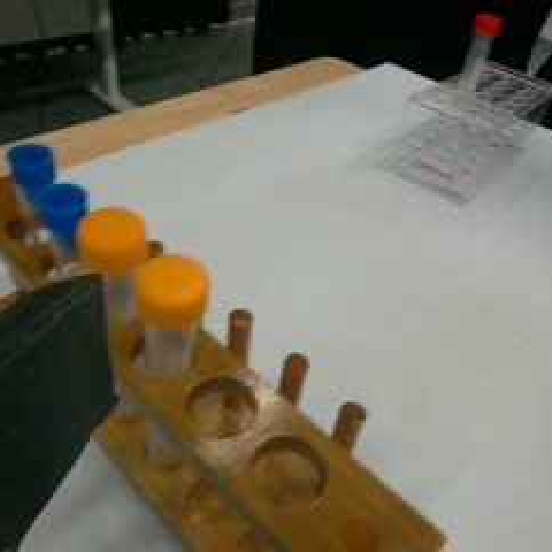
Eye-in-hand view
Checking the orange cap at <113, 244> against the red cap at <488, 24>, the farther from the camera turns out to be the red cap.
